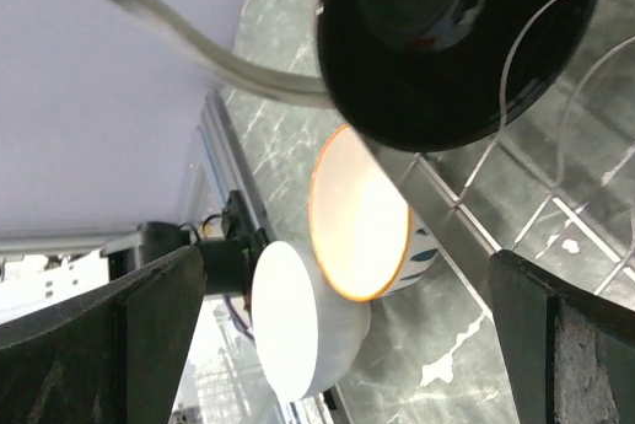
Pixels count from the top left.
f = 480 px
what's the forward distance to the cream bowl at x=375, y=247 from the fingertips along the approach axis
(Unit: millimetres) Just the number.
95
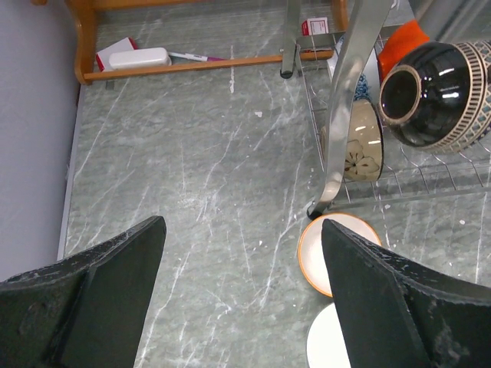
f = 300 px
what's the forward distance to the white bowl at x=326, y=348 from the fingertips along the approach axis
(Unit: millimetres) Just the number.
6
